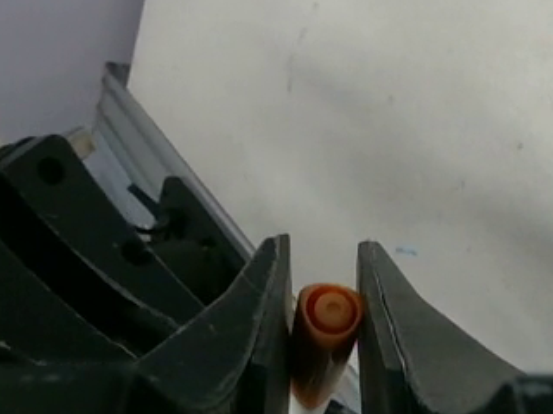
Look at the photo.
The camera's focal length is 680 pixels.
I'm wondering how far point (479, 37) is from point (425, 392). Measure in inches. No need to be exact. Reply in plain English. About 10 in apart.
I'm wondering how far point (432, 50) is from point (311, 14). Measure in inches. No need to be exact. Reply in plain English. About 4 in apart.
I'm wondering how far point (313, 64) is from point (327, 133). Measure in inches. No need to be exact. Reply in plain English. About 2 in apart.
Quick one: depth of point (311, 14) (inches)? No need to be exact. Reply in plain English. About 16 in from the camera.
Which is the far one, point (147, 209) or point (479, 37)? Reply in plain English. Point (147, 209) is further.
